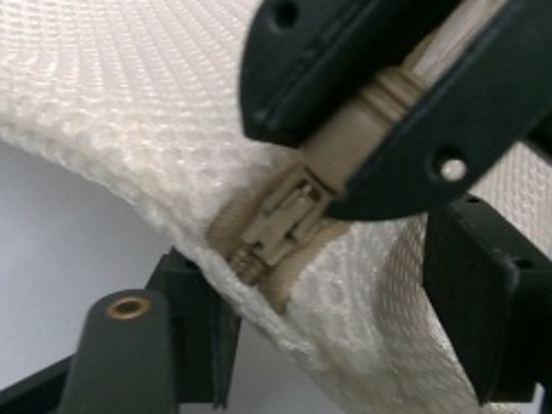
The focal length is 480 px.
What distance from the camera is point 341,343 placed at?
70mm

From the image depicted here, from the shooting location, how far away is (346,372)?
0.235 feet

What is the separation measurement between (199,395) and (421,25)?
5.8 cm

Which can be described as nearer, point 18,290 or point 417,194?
point 417,194

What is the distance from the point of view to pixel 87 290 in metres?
0.12

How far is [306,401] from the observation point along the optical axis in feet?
0.39

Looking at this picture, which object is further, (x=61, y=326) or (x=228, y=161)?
(x=61, y=326)

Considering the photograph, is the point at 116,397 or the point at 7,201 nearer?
the point at 116,397

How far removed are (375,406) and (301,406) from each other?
4.8 centimetres

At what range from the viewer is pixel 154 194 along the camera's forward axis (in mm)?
72

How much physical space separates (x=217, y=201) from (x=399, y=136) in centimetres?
3.2

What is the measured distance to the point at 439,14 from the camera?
2.18 inches

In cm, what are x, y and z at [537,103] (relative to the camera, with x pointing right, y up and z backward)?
(2.2, 0.9, -4.0)

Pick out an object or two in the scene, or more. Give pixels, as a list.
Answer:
- tan zip slider (277, 225)

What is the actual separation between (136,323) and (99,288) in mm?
64

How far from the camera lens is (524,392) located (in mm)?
64

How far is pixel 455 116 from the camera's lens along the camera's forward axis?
0.139 ft

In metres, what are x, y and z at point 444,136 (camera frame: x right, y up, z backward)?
(0.015, 0.006, -0.043)
